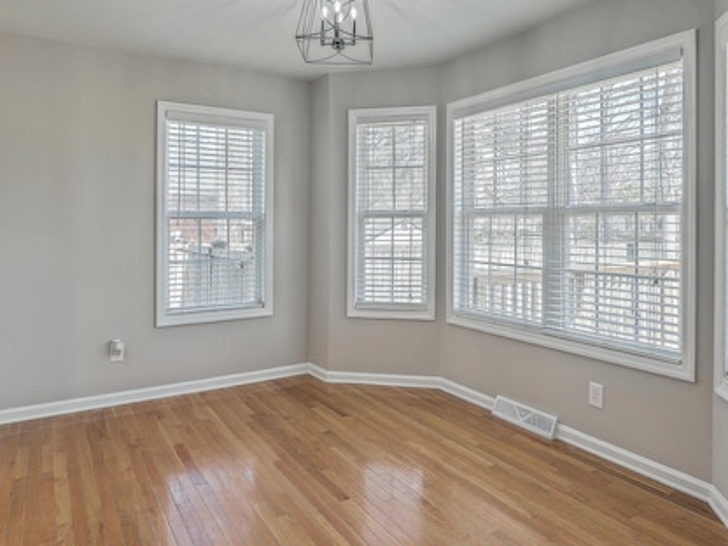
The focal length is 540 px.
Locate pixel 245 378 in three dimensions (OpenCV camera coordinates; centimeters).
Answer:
(-100, 88, 462)

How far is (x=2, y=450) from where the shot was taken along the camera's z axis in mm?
3221

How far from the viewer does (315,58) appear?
400 cm

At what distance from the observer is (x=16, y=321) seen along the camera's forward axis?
11.9ft

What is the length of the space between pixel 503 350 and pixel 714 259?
1.56m

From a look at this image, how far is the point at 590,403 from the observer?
328 cm

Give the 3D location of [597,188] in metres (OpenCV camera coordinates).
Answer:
(1.36, -0.50, 3.16)

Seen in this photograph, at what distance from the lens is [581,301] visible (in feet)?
10.8

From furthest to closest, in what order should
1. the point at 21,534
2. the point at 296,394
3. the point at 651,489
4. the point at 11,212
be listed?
the point at 296,394
the point at 11,212
the point at 651,489
the point at 21,534

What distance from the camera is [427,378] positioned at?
4.50 metres

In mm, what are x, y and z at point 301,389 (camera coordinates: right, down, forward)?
(-510, 936, 4469)

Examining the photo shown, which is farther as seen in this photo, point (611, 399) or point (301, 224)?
point (301, 224)

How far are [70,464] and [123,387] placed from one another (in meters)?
1.06

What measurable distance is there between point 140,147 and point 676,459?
394 cm

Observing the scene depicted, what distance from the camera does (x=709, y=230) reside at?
266cm

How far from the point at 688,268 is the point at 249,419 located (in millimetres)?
2817

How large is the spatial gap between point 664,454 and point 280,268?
3087mm

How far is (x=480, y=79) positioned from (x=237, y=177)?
6.88ft

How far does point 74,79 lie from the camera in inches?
145

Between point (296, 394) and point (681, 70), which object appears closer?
point (681, 70)

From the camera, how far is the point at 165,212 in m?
4.13

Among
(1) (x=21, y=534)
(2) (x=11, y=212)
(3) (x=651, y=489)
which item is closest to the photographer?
(1) (x=21, y=534)
